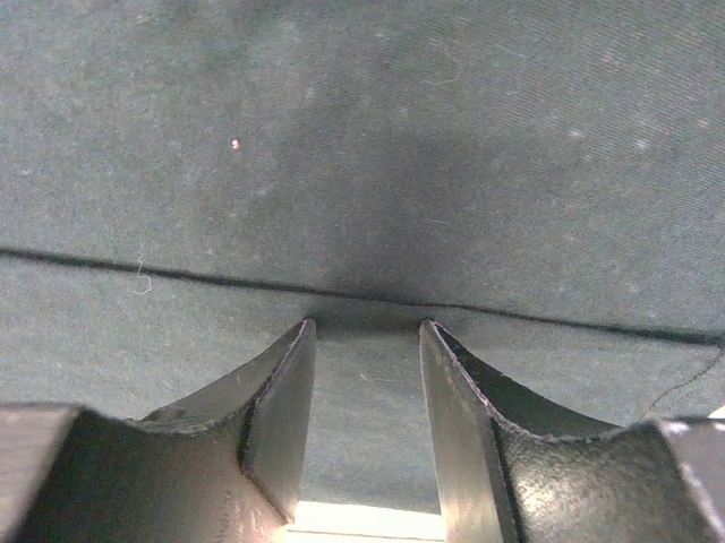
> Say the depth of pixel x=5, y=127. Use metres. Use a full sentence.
The depth of pixel x=5, y=127 is 0.115 metres.
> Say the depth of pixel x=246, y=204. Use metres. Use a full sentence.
The depth of pixel x=246, y=204 is 0.125 metres.
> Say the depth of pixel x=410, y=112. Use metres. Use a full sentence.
The depth of pixel x=410, y=112 is 0.106 metres.
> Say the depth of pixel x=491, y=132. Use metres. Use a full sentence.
The depth of pixel x=491, y=132 is 0.108 metres.
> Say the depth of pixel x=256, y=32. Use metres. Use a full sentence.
The depth of pixel x=256, y=32 is 0.097 metres.
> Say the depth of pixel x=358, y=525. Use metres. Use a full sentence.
The depth of pixel x=358, y=525 is 0.258 metres.
